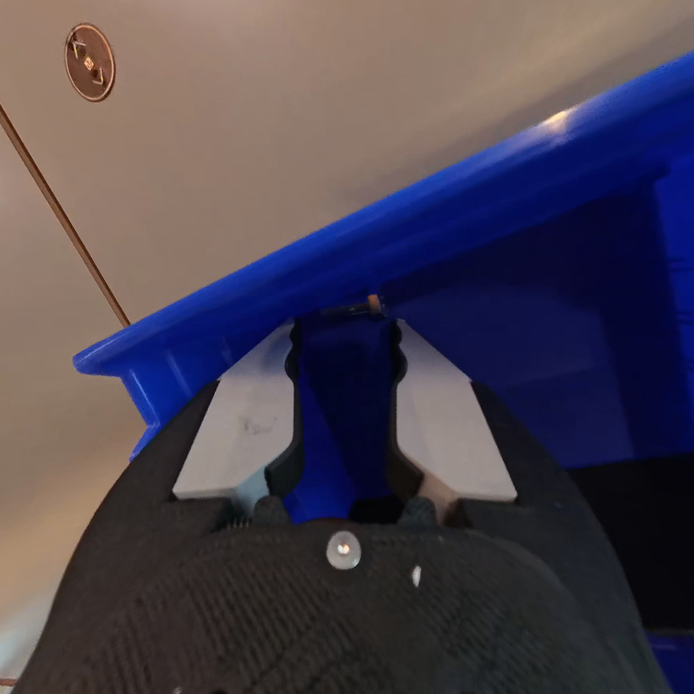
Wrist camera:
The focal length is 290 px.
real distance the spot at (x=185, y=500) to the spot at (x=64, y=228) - 243 millimetres
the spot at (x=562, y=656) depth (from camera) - 39 millimetres
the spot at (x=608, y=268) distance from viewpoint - 130 millimetres
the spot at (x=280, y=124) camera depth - 149 millimetres
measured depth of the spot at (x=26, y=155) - 193 millimetres
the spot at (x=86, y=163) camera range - 183 millimetres
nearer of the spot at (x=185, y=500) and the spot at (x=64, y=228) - The spot at (x=185, y=500)
